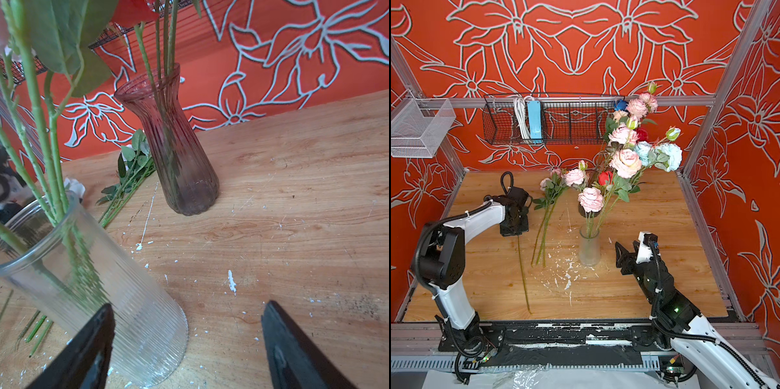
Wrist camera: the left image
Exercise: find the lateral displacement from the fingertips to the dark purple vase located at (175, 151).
left by 1.8 centimeters
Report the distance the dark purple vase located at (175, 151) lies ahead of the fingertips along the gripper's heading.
25.9 centimeters
